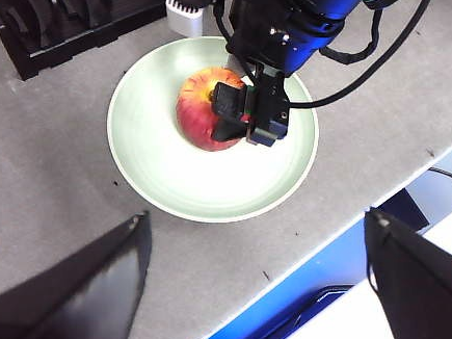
(1) Which side of the frame must the green plate located at (236, 183) be shifted toward so it is in line with the gripper?
Solution: right
(2) To close up the space between the gripper and the apple, which way should the gripper move sideways?
Solution: left
(3) To be placed on the apple, does the green plate located at (236, 183) have to go down or up in the frame?
Solution: up
(4) Would the fingertips undershoot the apple if the gripper advanced 0.2 meters? Answer yes or no.
Solution: Yes.
